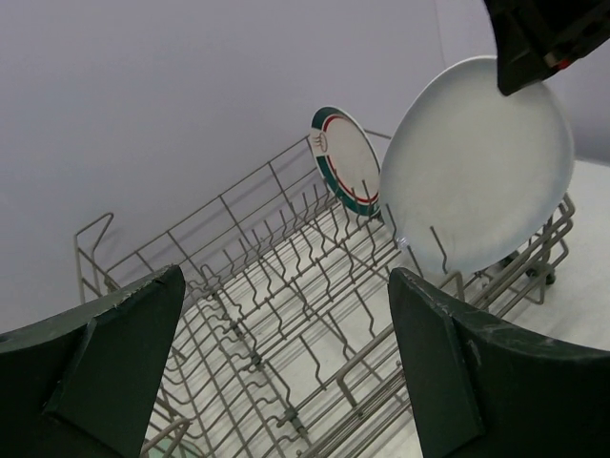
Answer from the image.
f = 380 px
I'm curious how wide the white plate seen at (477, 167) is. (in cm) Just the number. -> 18.2
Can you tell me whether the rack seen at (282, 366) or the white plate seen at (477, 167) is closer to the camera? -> white plate
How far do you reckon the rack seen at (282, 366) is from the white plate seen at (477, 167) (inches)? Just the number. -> 14.4
